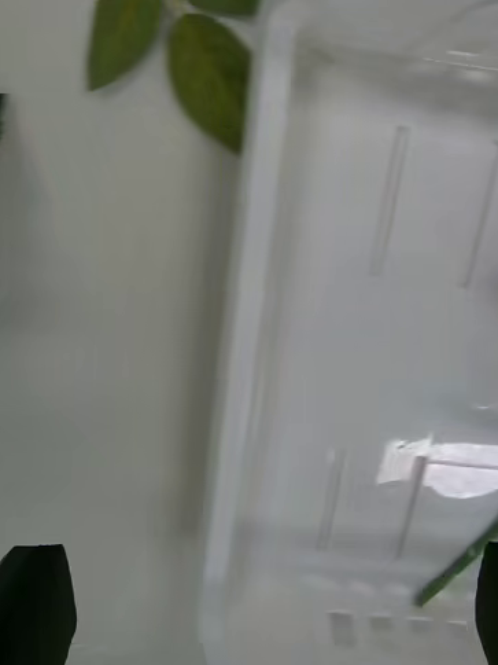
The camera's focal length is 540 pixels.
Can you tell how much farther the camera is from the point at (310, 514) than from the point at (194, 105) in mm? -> 78 millimeters more distance.
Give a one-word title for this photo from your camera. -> Container
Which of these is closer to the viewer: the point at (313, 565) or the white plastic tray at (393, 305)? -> It looks like the white plastic tray at (393, 305) is nearer.
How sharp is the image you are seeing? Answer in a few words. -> Rather soft and blurry
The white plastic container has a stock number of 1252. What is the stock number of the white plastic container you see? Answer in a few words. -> Stock number 1252
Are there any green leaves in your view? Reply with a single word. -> Yes
